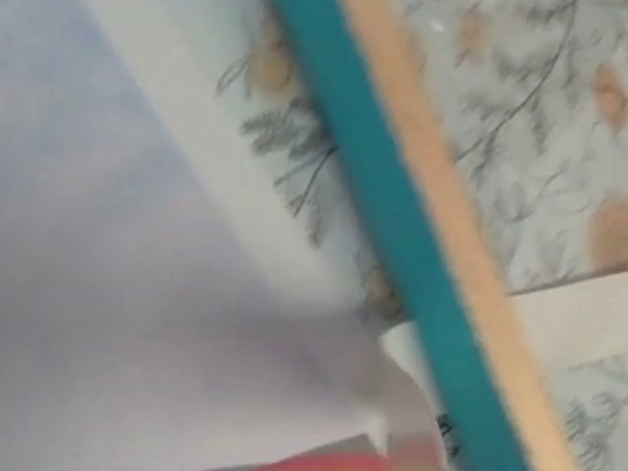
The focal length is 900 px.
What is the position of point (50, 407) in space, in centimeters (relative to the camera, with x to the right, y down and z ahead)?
(-5.0, 3.3, 17.9)

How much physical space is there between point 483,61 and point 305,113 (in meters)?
0.07

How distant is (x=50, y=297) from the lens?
0.18 m

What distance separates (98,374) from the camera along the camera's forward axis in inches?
7.31

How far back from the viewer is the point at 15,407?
0.577 ft

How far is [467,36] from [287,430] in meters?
0.13

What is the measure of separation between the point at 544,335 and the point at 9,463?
15.3 centimetres

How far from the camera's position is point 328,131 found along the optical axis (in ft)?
0.76

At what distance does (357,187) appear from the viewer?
22.8 centimetres

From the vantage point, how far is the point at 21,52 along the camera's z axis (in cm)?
18.9

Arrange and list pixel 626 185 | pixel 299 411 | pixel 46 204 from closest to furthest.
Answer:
1. pixel 46 204
2. pixel 299 411
3. pixel 626 185

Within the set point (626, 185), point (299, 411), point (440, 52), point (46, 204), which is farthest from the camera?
point (626, 185)

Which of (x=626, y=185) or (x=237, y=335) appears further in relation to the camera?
(x=626, y=185)

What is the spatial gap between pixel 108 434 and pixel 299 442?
4.5cm

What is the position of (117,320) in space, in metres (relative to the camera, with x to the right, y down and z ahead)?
(-0.039, 0.017, 0.190)

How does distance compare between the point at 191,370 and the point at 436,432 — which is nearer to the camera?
the point at 191,370

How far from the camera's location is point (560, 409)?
26.1 cm

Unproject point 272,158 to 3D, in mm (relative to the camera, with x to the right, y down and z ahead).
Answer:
(-9, -19, 219)

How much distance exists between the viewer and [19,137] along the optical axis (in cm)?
18.6

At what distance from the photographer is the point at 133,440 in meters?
0.19

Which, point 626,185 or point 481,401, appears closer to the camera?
point 481,401

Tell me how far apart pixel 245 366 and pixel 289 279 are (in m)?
0.02

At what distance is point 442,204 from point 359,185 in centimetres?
2.4
